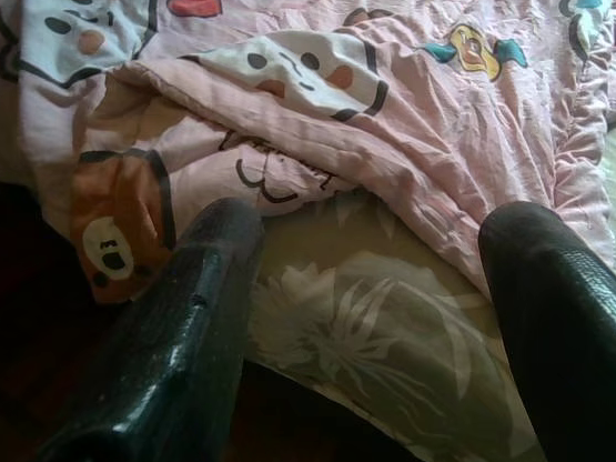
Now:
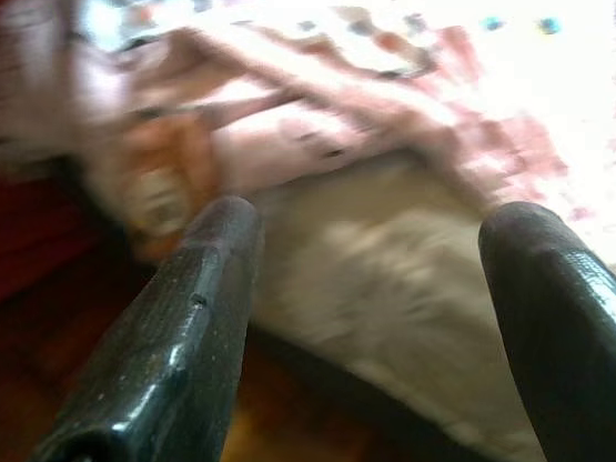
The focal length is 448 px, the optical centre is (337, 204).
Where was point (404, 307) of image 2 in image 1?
[361, 345]
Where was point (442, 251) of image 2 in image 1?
[397, 292]
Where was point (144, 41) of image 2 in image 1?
[93, 72]
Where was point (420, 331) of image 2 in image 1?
[377, 367]
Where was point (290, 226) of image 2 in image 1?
hidden
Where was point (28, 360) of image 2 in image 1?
out of view
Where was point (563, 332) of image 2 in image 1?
on the gripper
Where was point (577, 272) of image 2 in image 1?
on the gripper
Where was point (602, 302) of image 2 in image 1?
on the gripper
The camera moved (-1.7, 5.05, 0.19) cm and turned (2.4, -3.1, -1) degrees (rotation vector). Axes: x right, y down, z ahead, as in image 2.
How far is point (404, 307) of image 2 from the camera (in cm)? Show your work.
Same point in image 1: (361, 345)
Lens distortion: small
Without the rotation = (361, 345) rotated by (-2.4, 3.1, 1) degrees = (383, 367)
Parallax in y = 367 − 307 = 60 px
Pixels from centre = 367 − 204 = 163 px
Depth = (focal length × move down − pixels from centre × move ahead) / parallax = (448 × 5.05 − 163 × 0.19) / 60 = (2262.4 − 30.97) / 60 = 2231.43 / 60 = 37.2 cm
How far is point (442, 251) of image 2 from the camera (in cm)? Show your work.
Same point in image 1: (397, 292)
Lens distortion: small
Without the rotation = (397, 292) rotated by (-2.4, 3.1, 1) degrees = (421, 314)
Parallax in y = 314 − 251 = 63 px
Pixels from centre = 314 − 204 = 110 px
Depth = (focal length × move down − pixels from centre × move ahead) / parallax = (448 × 5.05 − 110 × 0.19) / 63 = (2262.4 − 20.9) / 63 = 2241.5 / 63 = 35.6 cm
